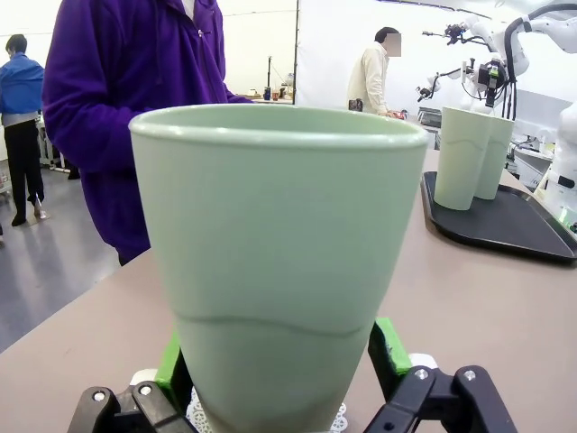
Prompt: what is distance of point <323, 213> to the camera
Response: About 62 mm

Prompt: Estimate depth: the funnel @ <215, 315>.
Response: Not in this picture

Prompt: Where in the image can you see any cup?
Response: <280, 262>

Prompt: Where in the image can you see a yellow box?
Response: No yellow box in this image

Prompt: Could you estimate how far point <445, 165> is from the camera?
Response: About 465 mm

